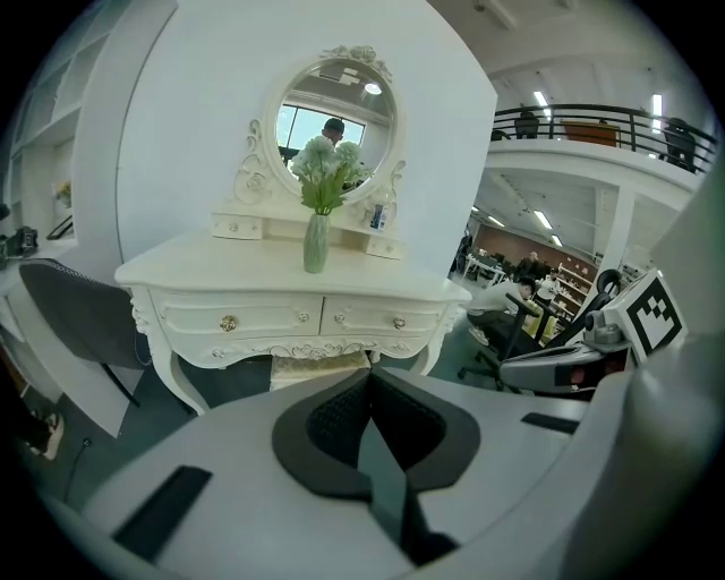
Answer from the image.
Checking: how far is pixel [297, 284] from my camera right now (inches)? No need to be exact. Depth: 13 in.
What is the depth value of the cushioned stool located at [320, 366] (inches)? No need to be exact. It's roughly 21 in from the lens.
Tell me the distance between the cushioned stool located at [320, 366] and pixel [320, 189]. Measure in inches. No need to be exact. It's about 20 in.
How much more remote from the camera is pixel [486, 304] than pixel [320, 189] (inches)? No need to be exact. 56 in farther.
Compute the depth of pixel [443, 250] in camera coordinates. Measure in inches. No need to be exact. Roughly 39 in from the viewpoint.
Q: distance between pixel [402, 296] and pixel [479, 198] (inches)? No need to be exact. Around 183 in.
